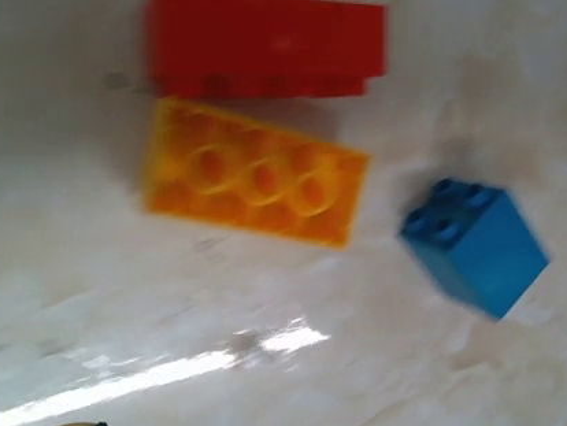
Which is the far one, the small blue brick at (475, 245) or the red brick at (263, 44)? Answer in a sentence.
Looking at the small blue brick at (475, 245) and the red brick at (263, 44), the one further back is the small blue brick.

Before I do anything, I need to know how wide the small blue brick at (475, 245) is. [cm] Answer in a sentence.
The small blue brick at (475, 245) has a width of 4.8 centimetres.

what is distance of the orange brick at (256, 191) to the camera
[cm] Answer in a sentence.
Measured from the camera, the orange brick at (256, 191) is 15.6 centimetres away.

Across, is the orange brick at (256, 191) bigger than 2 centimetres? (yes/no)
yes

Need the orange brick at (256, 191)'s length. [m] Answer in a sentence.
The real-world length of the orange brick at (256, 191) comes to approximately 0.064 metres.

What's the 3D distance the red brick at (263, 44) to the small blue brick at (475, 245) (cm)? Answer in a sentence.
The direct distance between the red brick at (263, 44) and the small blue brick at (475, 245) works out to 9.5 centimetres.

